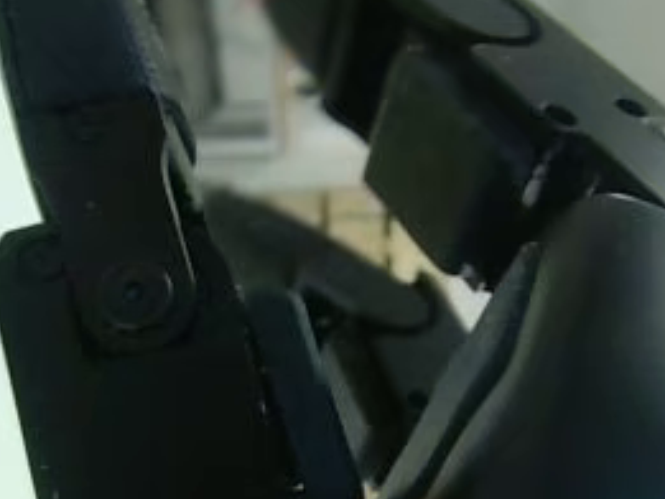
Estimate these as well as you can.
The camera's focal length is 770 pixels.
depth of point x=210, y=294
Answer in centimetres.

The camera is 7.9 centimetres from point x=210, y=294.

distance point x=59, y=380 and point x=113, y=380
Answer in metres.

Roughly 0.005 metres in a straight line.

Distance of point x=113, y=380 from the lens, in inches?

Roughly 2.9 inches.

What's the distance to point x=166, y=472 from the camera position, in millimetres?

72 millimetres.

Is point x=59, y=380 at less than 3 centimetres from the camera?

no

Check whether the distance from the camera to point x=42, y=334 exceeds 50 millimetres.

yes

